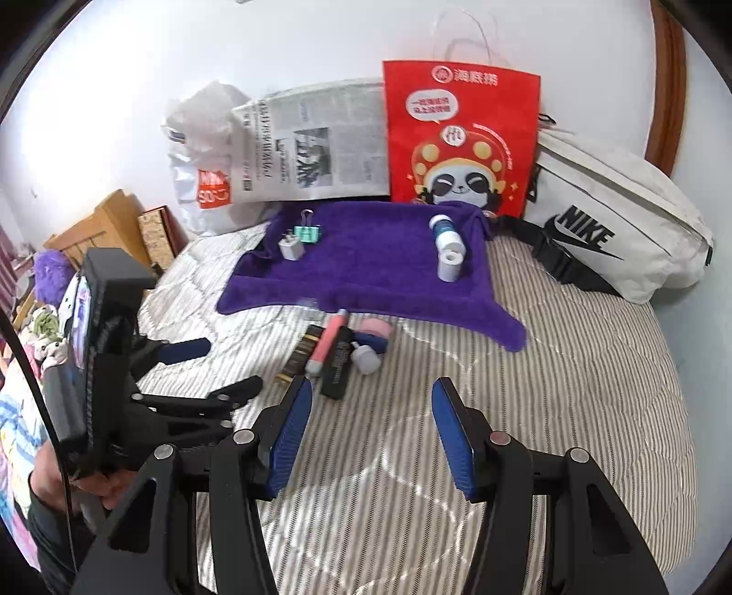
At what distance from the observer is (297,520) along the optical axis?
0.614 ft

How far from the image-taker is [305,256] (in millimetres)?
416

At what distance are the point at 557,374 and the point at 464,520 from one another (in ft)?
0.587

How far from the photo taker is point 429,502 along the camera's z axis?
19.2 centimetres

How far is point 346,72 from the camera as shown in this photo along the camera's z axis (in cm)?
36.1

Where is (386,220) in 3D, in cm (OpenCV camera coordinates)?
(2.4, -14.9, 44.6)

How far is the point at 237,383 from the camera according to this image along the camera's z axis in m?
0.186

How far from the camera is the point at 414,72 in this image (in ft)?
0.926

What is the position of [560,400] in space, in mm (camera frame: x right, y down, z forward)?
(195, 92, 234)

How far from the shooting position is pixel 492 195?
39.7 centimetres

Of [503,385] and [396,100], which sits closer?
[503,385]

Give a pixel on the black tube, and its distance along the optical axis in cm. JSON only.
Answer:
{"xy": [338, 366], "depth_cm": 27.6}

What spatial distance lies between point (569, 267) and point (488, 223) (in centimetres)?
14.8

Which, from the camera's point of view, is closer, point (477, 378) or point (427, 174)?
point (477, 378)

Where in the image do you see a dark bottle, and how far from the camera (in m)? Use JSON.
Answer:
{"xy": [300, 354], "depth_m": 0.293}

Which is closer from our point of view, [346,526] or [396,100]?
[346,526]

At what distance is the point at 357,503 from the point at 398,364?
14.5cm

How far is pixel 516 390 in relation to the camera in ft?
0.821

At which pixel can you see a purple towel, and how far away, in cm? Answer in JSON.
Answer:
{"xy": [375, 274], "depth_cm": 37.5}

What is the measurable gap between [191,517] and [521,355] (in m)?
0.311
